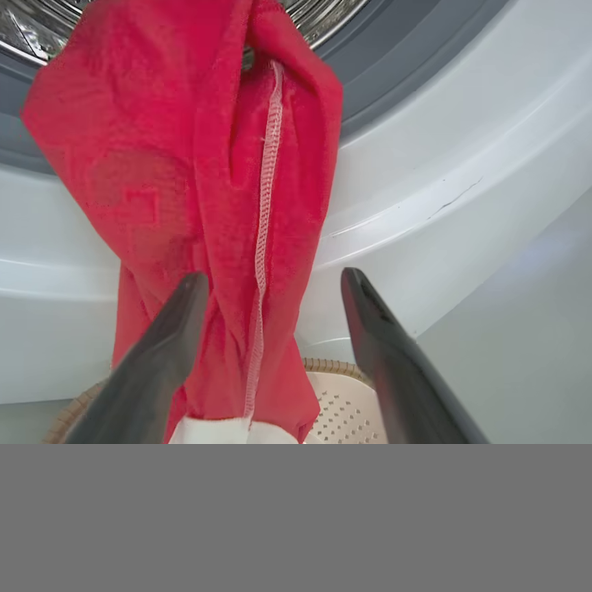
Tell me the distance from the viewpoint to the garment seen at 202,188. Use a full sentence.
Looking through the camera, the garment seen at 202,188 is about 4.9 in away.
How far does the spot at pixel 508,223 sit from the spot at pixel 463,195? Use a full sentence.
Taking depth into account, the spot at pixel 463,195 and the spot at pixel 508,223 are 2.3 in apart.
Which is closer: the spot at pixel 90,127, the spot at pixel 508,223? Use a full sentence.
Of the spot at pixel 90,127 and the spot at pixel 508,223, the lower depth value goes to the spot at pixel 90,127.
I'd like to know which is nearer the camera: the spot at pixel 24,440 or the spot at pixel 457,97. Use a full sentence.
Of the spot at pixel 24,440 and the spot at pixel 457,97, the one in front from the camera's view is the spot at pixel 457,97.
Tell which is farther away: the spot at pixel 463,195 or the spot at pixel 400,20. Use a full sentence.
Between the spot at pixel 463,195 and the spot at pixel 400,20, the more distant from the lens is the spot at pixel 463,195.
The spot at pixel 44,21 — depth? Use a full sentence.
The spot at pixel 44,21 appears at a camera distance of 6.5 in.
